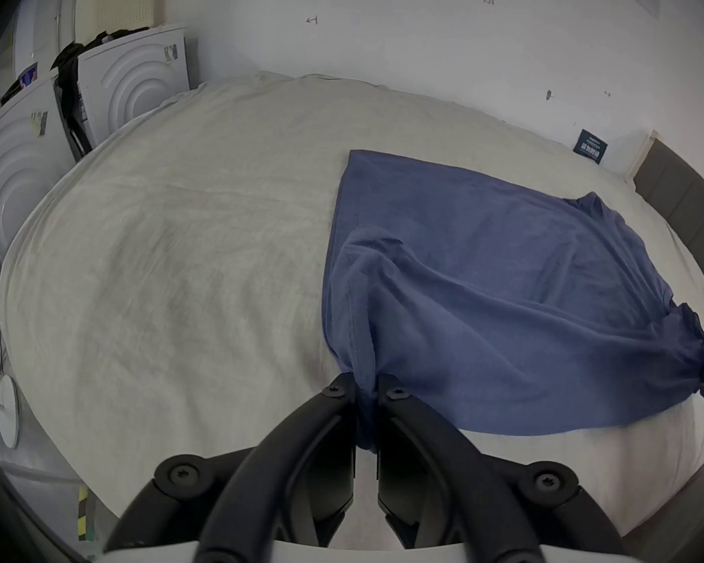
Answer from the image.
Comparing the point at column 238, row 408 with the point at column 239, row 316, the object at greater depth is the point at column 239, row 316.
The point at column 524, row 96 appears at a camera distance of 0.638 m.
Ranking the point at column 454, row 225 and the point at column 256, row 350 by depth, the farther comes out as the point at column 454, row 225.
Measured in 3D, the distance from the point at column 239, row 316 to the point at column 454, row 225 is 0.229 m.
From where the picture was taken, the point at column 256, row 436 is about 0.137 m away.
Between the point at column 238, row 408 and the point at column 256, row 350, the distance is 0.044 m.
The distance between the lens and the point at column 309, row 192 is 0.273 m.
From the point at column 256, row 436 to the point at column 524, row 96 it is 1.210 m.
